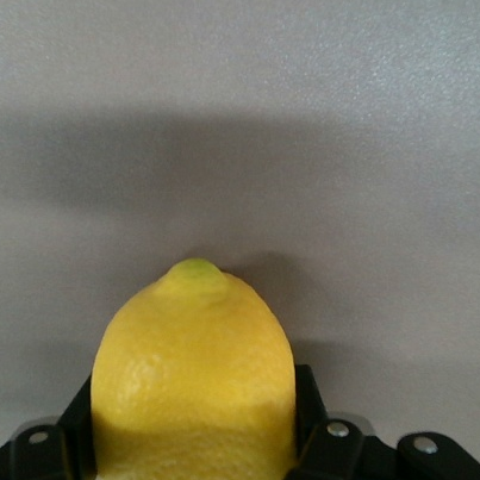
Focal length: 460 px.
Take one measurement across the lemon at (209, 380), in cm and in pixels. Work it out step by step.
True span ~ 5.5 cm
Endpoints: (92, 380), (293, 380)
Apparent span = 293 - 92 = 201 px
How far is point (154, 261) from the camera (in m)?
0.16
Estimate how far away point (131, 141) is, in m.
0.15
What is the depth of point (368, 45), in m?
0.14
